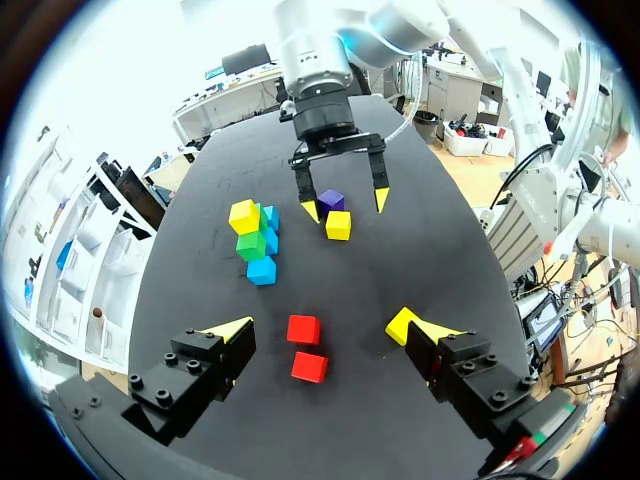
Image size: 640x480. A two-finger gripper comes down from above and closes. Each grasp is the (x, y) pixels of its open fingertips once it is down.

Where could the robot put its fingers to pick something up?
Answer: [[233, 267], [279, 260]]

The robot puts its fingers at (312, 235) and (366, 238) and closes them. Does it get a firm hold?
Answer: Yes

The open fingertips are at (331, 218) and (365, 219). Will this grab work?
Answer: No

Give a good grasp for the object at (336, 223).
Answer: [[323, 228], [358, 231]]

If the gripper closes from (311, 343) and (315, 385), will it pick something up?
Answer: No

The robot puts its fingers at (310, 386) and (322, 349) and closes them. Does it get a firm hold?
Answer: Yes

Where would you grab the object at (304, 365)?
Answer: [[291, 361], [335, 372]]

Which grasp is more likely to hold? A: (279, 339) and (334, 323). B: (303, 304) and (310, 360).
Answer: A

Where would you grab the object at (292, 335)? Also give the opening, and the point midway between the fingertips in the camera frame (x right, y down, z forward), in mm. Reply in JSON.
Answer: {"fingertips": [[286, 330], [328, 334]], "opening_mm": 53, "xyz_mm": [-27, 106, 236]}

